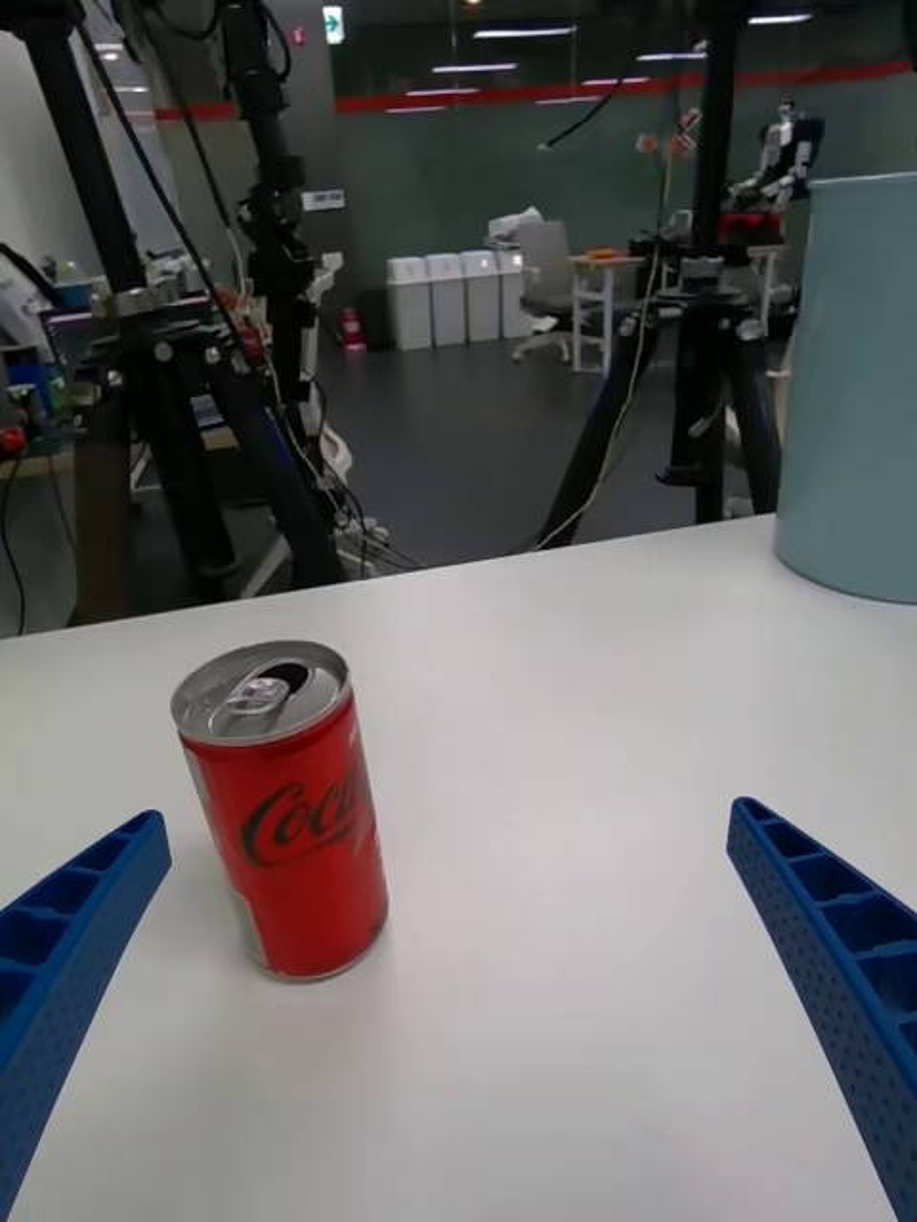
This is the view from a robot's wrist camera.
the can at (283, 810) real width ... 5 centimeters
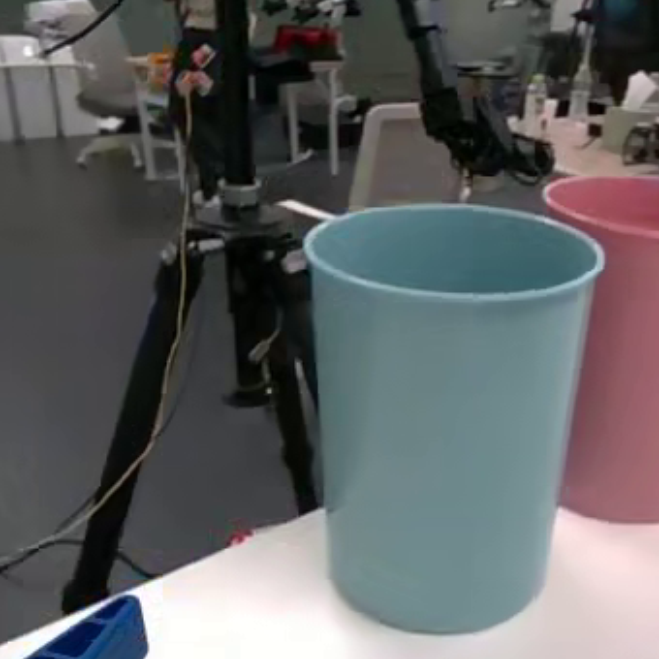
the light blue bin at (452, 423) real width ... 14 centimeters
